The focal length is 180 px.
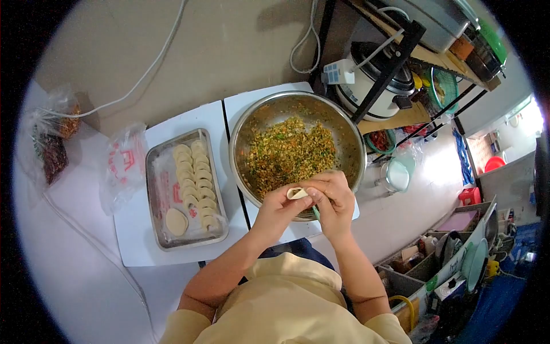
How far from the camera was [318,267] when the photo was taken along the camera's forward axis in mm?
396

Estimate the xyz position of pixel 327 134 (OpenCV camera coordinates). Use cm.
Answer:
(14.8, -13.4, 52.7)

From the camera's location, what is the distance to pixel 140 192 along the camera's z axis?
45.5 cm

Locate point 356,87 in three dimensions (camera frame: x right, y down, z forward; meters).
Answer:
(0.237, -0.281, 0.457)

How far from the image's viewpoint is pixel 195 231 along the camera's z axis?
477 millimetres

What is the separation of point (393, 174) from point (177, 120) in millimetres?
1467

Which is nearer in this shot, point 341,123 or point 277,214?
point 277,214

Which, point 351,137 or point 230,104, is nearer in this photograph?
point 351,137

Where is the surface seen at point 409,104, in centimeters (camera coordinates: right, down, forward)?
(42.7, -23.9, 42.4)

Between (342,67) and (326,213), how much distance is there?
0.395 meters

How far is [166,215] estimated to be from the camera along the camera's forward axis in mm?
476

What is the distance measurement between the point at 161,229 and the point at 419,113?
1189 millimetres

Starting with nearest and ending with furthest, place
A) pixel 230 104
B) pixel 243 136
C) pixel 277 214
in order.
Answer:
pixel 277 214
pixel 243 136
pixel 230 104

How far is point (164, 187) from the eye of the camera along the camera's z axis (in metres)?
0.500

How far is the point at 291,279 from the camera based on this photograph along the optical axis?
0.331 m

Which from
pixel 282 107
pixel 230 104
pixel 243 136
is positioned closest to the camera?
pixel 243 136

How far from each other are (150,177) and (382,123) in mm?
879

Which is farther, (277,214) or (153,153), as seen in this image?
(153,153)

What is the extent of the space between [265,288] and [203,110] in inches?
23.39

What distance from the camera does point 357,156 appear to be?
17.95 inches

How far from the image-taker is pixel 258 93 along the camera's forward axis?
58.9 cm

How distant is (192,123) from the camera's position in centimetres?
56.0

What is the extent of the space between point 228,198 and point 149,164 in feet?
1.042
